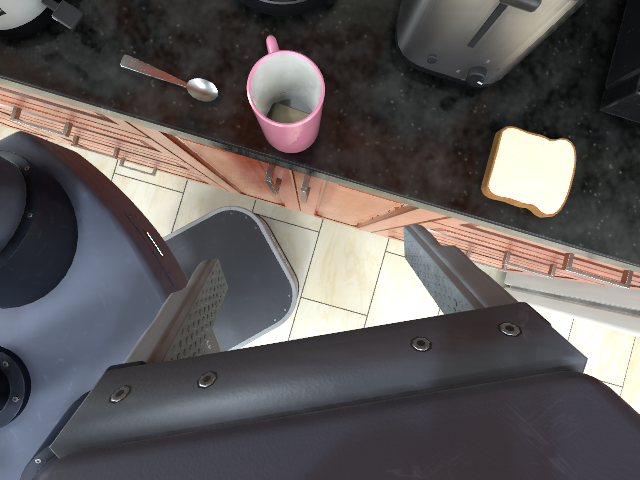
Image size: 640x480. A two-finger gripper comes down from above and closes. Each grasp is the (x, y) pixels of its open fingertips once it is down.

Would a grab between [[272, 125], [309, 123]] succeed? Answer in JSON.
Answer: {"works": false, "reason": "too_narrow"}

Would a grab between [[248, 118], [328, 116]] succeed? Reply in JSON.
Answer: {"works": true}

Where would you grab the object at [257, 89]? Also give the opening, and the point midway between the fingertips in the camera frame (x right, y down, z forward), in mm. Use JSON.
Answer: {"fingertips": [[257, 128], [323, 120]], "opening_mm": 90, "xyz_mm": [-39, -154, 391]}

